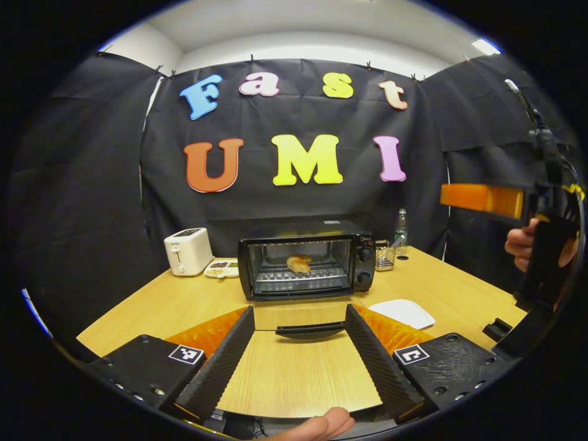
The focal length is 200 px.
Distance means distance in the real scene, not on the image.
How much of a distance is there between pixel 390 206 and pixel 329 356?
0.90 meters

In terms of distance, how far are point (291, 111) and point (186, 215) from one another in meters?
0.83

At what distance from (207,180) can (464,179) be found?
1.39 metres

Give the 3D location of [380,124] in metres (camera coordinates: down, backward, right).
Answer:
(-0.638, -0.921, 0.491)

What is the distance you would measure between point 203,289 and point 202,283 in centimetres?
4.5

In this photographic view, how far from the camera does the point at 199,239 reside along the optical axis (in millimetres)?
684

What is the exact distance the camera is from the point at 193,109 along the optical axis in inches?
32.98

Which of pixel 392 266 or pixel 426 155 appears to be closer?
pixel 392 266

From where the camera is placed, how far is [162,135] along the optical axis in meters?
0.81

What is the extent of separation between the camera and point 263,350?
0.29 metres

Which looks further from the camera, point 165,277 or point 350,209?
point 350,209

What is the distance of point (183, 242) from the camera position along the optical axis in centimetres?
59.4

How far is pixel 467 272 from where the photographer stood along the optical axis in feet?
2.40

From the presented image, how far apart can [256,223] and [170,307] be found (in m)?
0.59

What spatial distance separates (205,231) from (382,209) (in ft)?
2.82

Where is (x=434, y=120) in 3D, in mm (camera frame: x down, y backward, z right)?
(-741, -855, 890)

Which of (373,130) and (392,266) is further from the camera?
(373,130)

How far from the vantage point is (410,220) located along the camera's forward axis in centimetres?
95.7

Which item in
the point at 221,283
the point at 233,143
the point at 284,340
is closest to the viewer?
the point at 284,340

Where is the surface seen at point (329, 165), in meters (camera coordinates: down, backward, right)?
(-0.318, -0.937, 0.175)

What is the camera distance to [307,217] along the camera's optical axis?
3.074 feet

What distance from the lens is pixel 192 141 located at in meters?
0.87

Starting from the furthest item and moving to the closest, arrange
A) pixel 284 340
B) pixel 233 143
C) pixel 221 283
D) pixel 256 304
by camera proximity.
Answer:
1. pixel 233 143
2. pixel 221 283
3. pixel 256 304
4. pixel 284 340
